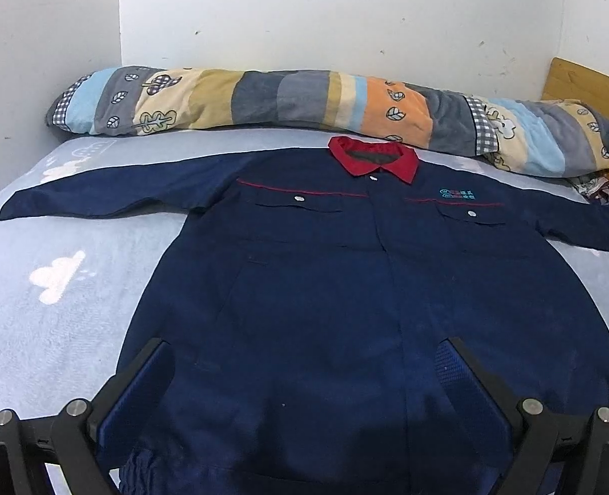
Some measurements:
The picture puts the point at (355, 11) at a depth of 891 mm.
Looking through the camera, the point at (298, 405) is about 199 mm away.
From the lens, the point at (42, 237) is about 362 mm away.
From where the picture was taken, the point at (220, 307) is about 260 mm away.
Of the point at (434, 50) and the point at (296, 259), the more distant from the viewpoint is the point at (434, 50).
Along the camera's viewing axis, the point at (194, 279) is 282 mm out.
The Euclidean distance from the point at (296, 259) to the point at (434, 50) measures 1138 mm.
